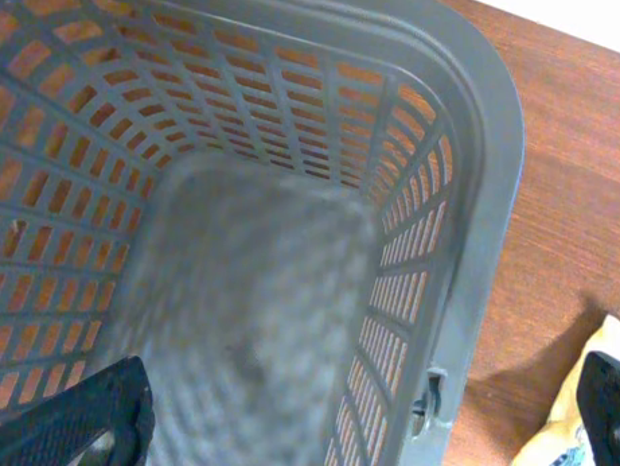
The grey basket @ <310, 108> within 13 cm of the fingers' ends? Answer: no
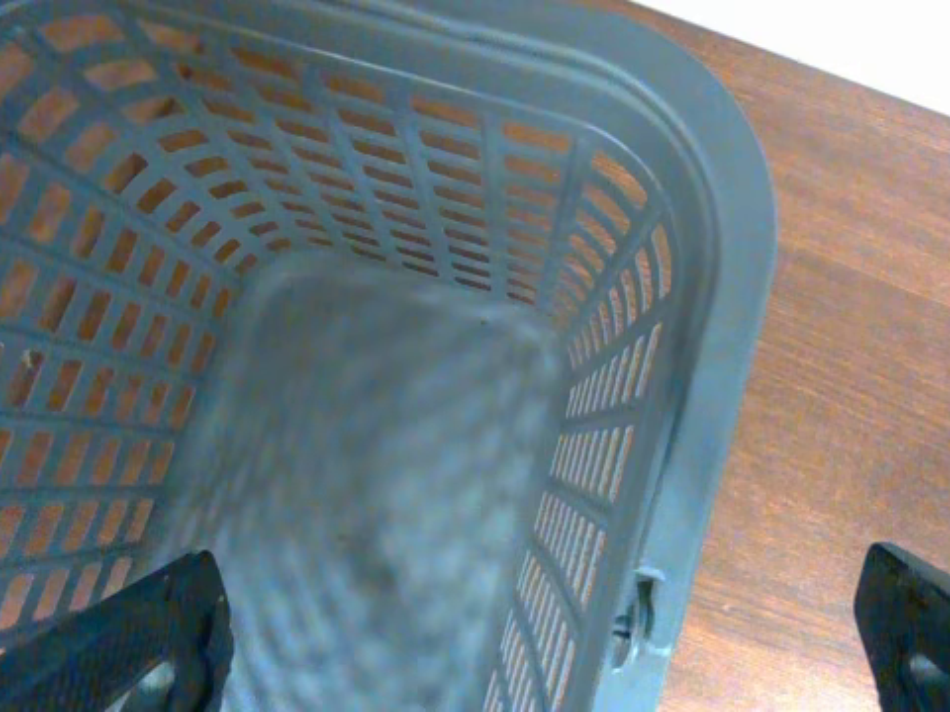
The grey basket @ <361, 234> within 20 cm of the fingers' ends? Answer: no
